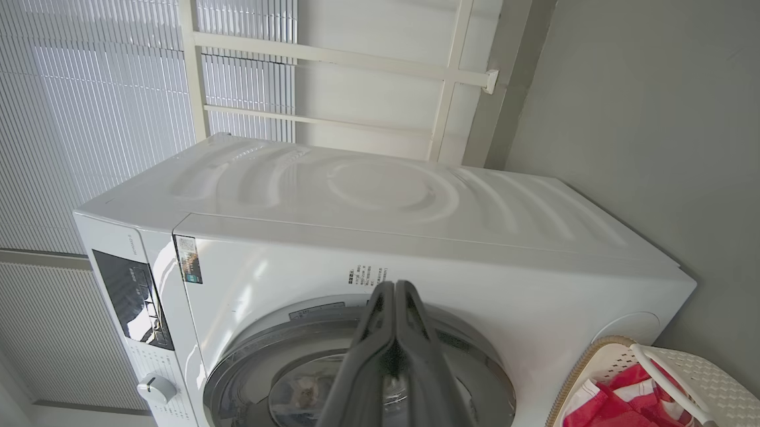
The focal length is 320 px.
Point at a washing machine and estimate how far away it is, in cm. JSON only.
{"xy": [248, 239], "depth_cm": 38.6}
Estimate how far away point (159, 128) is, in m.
1.187
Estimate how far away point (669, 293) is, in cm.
42.9
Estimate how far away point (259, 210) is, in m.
0.438
